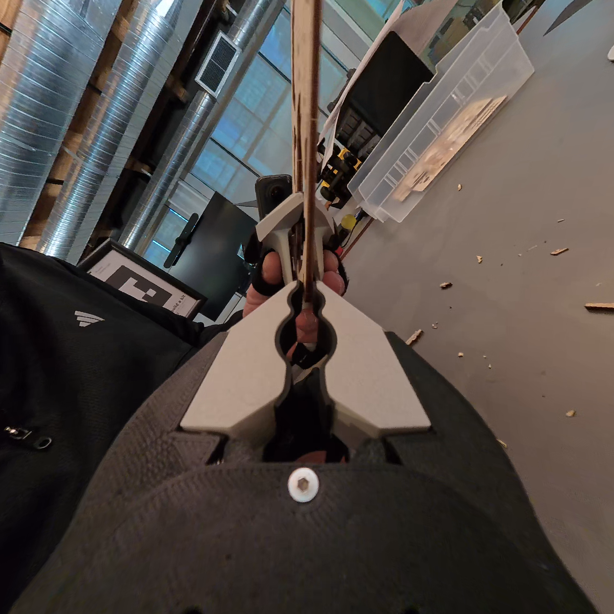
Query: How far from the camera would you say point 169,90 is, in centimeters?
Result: It's 341.6 centimeters away.
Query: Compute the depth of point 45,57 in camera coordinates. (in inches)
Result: I'd say 72.5 inches.
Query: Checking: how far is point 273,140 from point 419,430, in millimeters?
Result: The distance is about 5452 millimeters.
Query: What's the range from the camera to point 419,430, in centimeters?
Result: 6.3 centimeters from the camera.
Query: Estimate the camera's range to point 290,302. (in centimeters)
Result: Around 11.1 centimeters.
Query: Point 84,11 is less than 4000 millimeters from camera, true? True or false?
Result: True
